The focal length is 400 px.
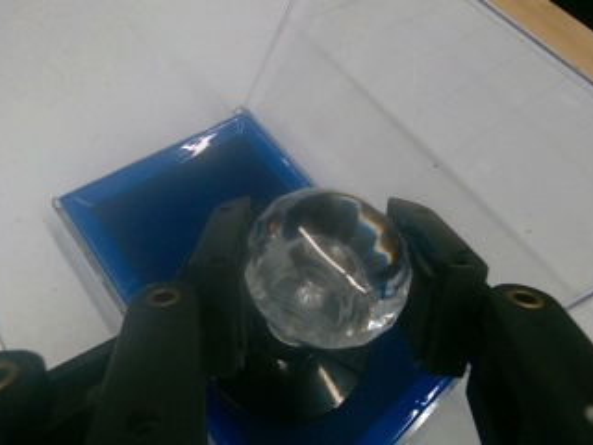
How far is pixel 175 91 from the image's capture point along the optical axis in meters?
0.196

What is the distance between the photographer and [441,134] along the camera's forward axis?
0.711 feet

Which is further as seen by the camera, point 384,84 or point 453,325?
point 384,84

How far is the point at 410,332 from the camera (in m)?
0.088

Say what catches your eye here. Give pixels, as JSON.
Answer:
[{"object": "clear faceted knob", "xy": [327, 253]}]

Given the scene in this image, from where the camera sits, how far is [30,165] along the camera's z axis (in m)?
0.163

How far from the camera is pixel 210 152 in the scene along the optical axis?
0.164 metres

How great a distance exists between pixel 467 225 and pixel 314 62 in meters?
0.121

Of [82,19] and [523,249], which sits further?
[82,19]

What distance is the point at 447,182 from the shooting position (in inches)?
7.90

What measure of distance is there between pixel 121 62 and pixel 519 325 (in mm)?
207

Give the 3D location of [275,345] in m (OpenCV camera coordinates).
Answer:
(-0.005, 0.030, 0.099)

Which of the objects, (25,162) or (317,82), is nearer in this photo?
(25,162)

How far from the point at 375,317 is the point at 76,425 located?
0.185 feet

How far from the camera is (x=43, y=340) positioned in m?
0.132

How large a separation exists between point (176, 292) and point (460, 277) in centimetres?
5.2

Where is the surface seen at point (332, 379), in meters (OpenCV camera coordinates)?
(0.011, 0.049, 0.127)

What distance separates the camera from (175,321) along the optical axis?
0.065 meters
